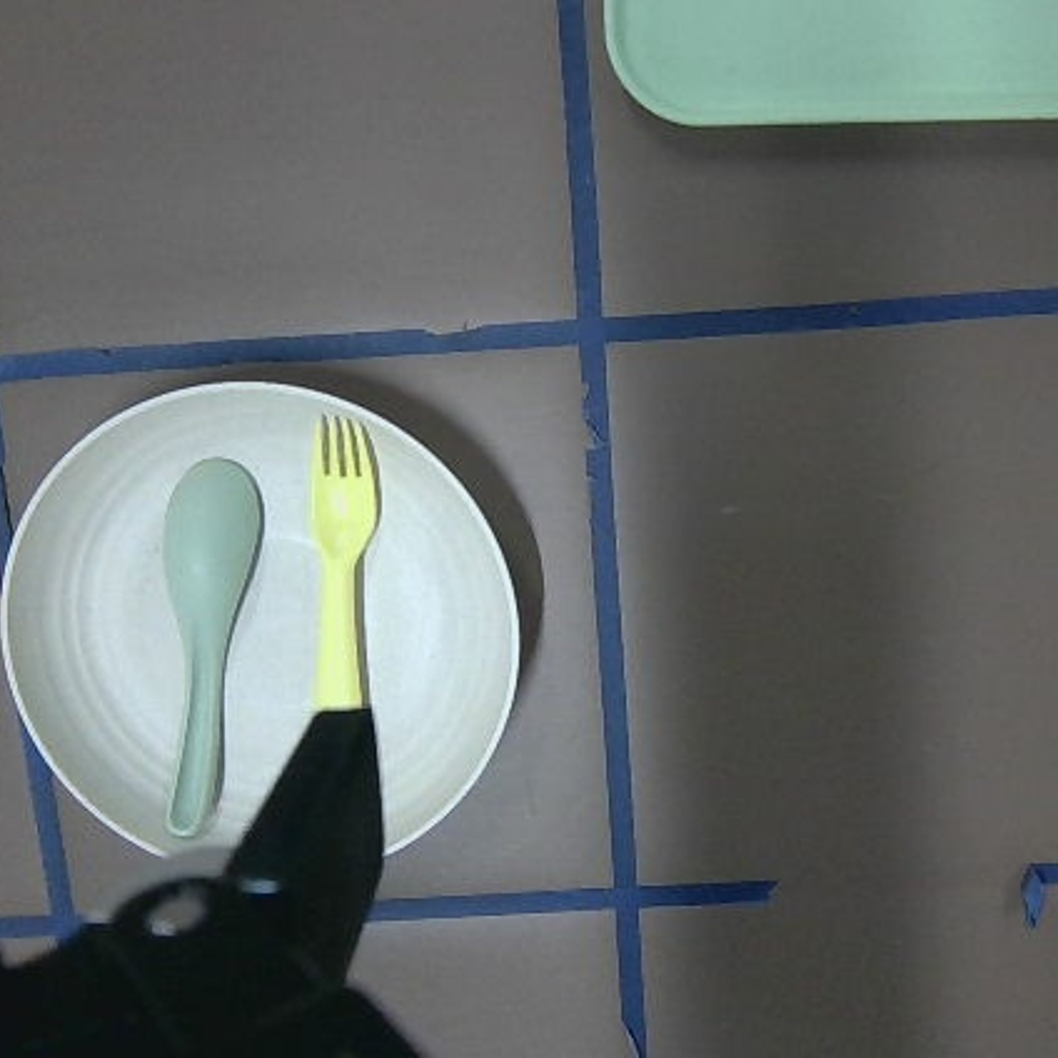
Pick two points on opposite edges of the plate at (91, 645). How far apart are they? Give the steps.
True size ≈ 19.6 cm
Opposite edges: (1, 617), (515, 617)
Apparent size = 515 − 1 = 514 px
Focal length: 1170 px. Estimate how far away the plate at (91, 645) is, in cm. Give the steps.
Distance from the camera = focal length × true size ÷ apparent size = 1170 × 19.6 ÷ 514 = 44.6 cm
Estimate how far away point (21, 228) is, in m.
0.444
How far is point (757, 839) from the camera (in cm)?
48.5
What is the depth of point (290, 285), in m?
0.448
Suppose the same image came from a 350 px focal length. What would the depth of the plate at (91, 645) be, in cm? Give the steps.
Distance from the camera = focal length × true size ÷ apparent size = 350 × 19.6 ÷ 514 = 13.3 cm
